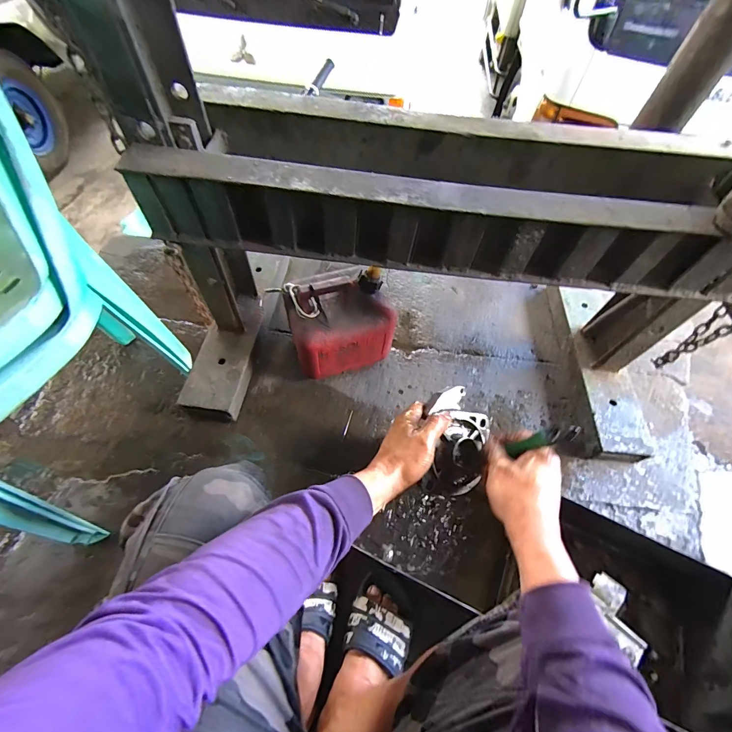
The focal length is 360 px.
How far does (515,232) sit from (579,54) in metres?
2.212

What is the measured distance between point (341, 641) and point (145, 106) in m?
0.917

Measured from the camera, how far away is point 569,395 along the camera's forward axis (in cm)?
94.5

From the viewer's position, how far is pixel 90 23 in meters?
0.421

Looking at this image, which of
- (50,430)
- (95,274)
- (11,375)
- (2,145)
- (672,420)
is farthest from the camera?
(672,420)

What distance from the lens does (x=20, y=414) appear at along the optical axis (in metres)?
0.847

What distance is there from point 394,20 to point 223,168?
1945 mm

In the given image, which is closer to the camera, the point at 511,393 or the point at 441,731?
the point at 441,731

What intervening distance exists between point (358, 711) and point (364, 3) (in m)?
2.624

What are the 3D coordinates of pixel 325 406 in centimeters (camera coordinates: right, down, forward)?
(-10.3, 10.4, 91.8)

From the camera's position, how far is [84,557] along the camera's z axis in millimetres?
735

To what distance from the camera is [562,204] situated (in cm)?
51.6

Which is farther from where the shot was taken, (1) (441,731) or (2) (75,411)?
(2) (75,411)

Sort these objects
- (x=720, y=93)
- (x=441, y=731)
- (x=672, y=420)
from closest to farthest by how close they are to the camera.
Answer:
1. (x=441, y=731)
2. (x=672, y=420)
3. (x=720, y=93)

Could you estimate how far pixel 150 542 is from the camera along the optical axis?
0.350 meters

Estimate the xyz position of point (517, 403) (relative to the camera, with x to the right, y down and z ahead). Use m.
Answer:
(0.400, 0.100, 0.945)

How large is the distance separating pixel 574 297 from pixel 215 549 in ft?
3.752

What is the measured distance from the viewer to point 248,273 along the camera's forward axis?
963 mm

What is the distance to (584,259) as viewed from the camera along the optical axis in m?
0.564

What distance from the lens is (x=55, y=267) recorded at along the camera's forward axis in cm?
46.5

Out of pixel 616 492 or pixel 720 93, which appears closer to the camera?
pixel 616 492

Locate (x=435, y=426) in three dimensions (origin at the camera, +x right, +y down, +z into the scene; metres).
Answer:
(0.086, 0.075, 0.442)

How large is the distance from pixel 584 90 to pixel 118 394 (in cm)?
265.8
